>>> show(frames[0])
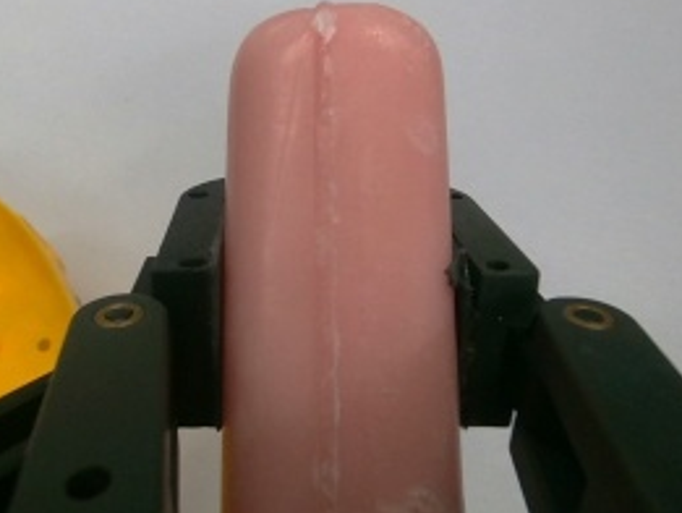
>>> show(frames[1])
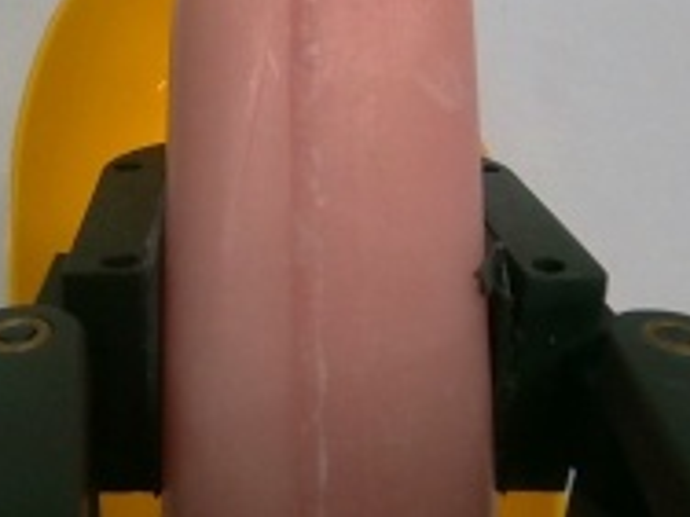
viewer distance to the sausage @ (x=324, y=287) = 3.1 inches.
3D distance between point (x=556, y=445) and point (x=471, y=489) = 0.5 inches.
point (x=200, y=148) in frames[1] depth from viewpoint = 3.3 inches.
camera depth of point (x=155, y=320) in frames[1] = 3.3 inches.
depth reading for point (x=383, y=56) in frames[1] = 3.3 inches.
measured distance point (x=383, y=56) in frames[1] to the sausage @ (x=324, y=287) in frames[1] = 1.0 inches.
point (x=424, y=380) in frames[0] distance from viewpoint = 3.2 inches.
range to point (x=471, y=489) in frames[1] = 3.2 inches.
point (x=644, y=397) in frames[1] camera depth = 2.8 inches.
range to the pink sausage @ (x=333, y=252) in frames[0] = 3.2 inches.
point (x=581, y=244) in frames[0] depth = 9.4 inches.
